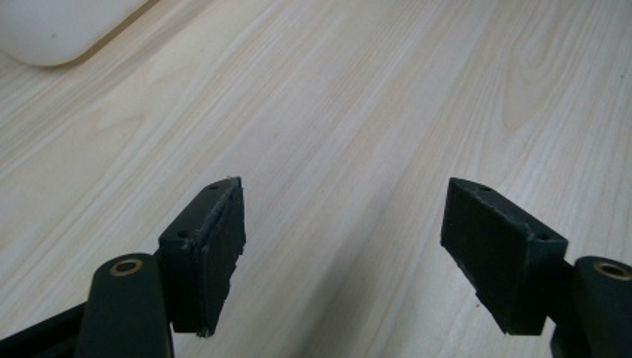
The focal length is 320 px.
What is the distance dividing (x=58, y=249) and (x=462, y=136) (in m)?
0.198

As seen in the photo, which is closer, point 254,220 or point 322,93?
point 254,220

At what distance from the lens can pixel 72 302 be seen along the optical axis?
13.1 centimetres

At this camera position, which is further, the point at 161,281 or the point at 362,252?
the point at 362,252

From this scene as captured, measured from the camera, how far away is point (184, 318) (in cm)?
7.1

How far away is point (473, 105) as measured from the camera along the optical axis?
0.177 m

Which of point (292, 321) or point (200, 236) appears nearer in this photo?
point (200, 236)

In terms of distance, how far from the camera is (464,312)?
0.437 feet

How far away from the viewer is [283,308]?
0.132 metres

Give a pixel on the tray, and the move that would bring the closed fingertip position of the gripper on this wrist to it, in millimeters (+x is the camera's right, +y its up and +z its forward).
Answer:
(51, 29), offset (-141, 82, 46)

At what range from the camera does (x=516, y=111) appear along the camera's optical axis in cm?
17.6

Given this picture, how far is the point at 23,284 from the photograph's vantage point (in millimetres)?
133

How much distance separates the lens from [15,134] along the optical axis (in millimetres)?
162

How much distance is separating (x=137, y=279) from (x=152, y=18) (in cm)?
19.1

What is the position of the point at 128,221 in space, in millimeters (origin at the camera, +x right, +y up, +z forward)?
(-85, -19, 146)

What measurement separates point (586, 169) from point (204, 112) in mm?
198

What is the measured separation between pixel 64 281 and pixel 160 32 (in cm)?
14.5

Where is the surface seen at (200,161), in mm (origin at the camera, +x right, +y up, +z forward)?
(-57, 9, 159)
